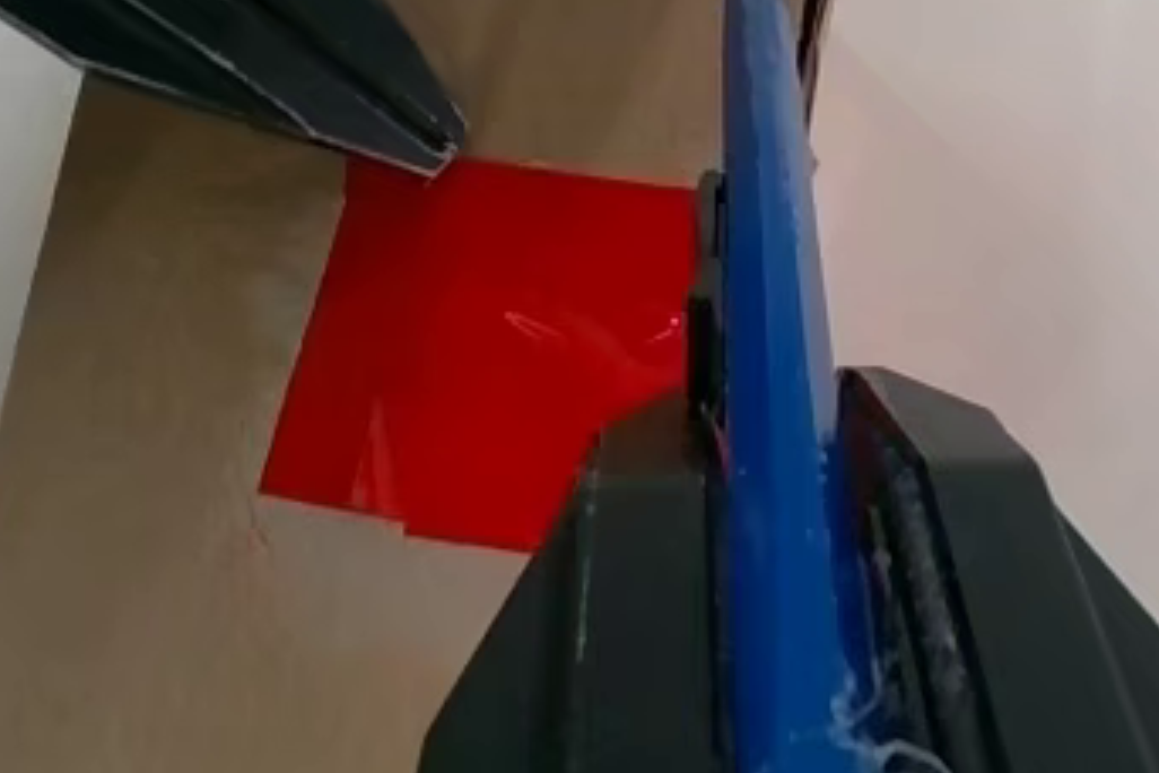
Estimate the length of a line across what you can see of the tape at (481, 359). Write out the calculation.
Real size ≈ 4.5 cm
Edges: (457, 540), (508, 164)
Size in the image = √((508 − 457)² + (540 − 164)²) = 379 px
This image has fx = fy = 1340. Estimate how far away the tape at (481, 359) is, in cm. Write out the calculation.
Distance = focal length × real size ÷ size in the image = 1340 × 4.5 ÷ 379 = 15.9 cm
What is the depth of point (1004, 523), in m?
0.071
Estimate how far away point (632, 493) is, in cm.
7.3
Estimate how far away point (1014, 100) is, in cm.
21.8
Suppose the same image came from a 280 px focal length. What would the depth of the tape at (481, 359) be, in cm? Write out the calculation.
Distance = focal length × real size ÷ size in the image = 280 × 4.5 ÷ 379 = 3.3 cm
